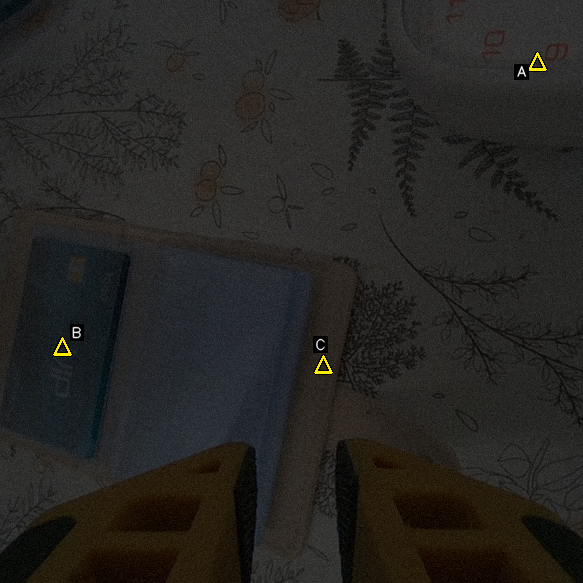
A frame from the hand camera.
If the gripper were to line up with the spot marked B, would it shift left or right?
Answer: Left
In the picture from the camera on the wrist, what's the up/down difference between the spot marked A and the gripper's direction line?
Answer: 71 mm up
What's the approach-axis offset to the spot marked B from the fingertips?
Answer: ~105 mm
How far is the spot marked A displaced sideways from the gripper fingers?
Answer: 62 mm right
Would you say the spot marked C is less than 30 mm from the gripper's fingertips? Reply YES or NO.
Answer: NO
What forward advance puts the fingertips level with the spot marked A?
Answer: ~66 mm
